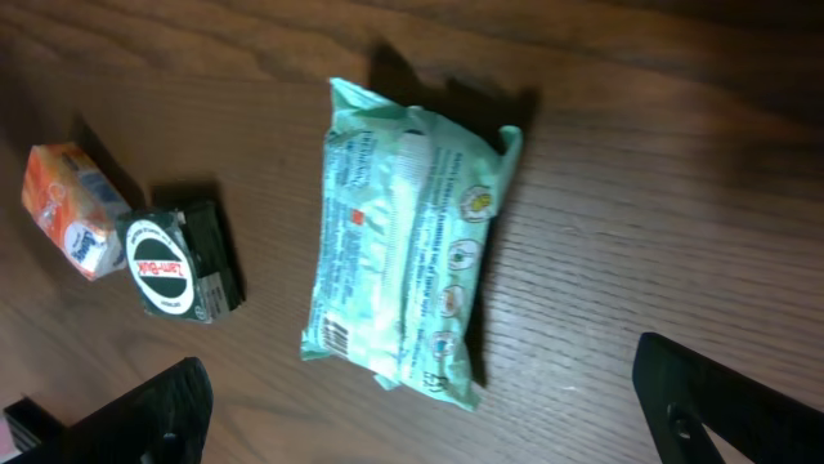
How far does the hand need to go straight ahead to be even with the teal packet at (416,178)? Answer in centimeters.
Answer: 5.6 cm ahead.
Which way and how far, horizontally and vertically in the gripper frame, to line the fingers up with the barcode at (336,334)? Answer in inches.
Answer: It's 1.1 in left and 1.4 in down.
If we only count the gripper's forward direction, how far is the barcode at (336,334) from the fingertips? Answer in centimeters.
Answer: Roughly 6.3 cm ahead of the tips.
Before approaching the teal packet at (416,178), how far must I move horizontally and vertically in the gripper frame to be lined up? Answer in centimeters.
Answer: Go 0.2 cm right and 3.1 cm up.
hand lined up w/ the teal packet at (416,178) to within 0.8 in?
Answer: no
